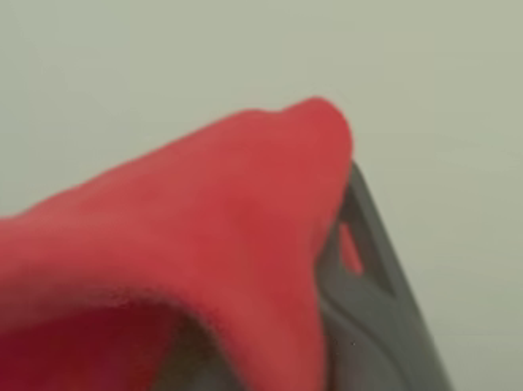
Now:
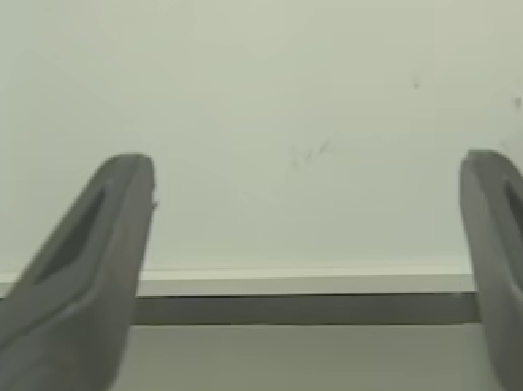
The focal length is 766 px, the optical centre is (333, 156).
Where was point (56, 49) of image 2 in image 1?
out of view
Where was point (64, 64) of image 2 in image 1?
out of view
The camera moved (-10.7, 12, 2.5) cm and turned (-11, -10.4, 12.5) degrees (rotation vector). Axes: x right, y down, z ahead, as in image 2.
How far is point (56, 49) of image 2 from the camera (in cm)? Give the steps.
Same point in image 1: out of view, so can't triangulate
Depth ≈ 68.7 cm
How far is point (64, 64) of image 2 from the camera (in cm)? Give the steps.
Same point in image 1: out of view, so can't triangulate
Depth ≈ 69.3 cm
